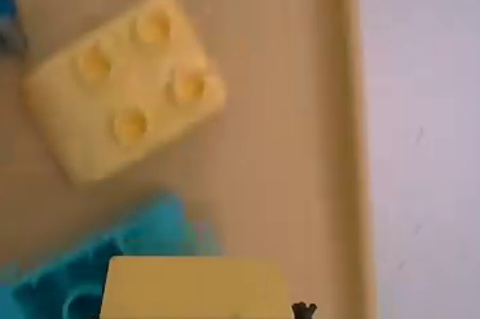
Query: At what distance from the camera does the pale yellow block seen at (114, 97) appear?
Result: 13 cm.
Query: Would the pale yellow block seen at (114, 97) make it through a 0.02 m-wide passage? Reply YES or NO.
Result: NO.
